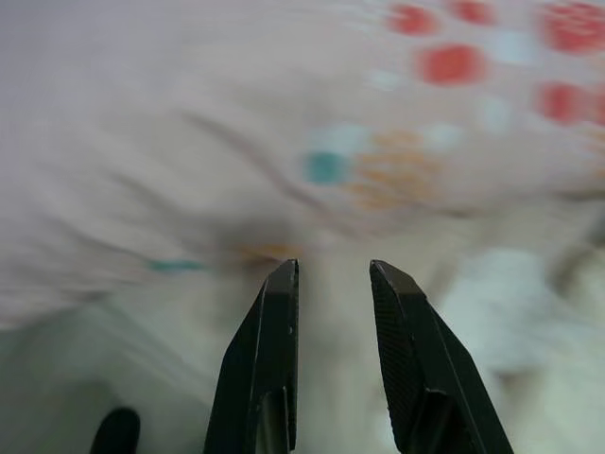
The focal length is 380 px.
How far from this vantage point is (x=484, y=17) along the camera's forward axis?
213 millimetres

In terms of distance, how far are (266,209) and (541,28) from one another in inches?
7.35

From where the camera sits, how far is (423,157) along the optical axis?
0.218 m

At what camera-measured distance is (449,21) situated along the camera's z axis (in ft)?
0.694

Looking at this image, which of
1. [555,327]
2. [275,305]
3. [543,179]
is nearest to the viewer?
[275,305]

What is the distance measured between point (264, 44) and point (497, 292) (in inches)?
9.53

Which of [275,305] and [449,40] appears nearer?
[275,305]

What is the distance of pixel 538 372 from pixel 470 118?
0.600 ft

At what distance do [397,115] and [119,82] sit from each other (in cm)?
15.1

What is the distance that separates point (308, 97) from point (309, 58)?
21 mm

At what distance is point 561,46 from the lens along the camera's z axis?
0.708 ft

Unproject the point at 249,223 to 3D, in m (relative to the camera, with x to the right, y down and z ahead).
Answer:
(-0.031, 0.000, 0.225)

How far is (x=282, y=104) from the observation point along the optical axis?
206mm

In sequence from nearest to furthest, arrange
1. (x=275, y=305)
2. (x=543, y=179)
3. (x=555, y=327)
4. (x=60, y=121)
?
(x=275, y=305) < (x=60, y=121) < (x=543, y=179) < (x=555, y=327)

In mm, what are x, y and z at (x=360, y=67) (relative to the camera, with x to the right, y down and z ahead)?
(31, -85, 207)

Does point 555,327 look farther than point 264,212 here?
Yes

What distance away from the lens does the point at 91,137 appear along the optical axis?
0.651 ft

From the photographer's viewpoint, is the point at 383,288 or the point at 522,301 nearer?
the point at 383,288

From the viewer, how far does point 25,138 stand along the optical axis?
19.8 cm

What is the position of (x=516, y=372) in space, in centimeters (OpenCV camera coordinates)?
(14.9, 10.3, 26.5)

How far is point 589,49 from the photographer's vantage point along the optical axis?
0.716 ft

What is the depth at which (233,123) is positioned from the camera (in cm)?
20.5

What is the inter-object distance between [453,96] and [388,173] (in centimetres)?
5.4
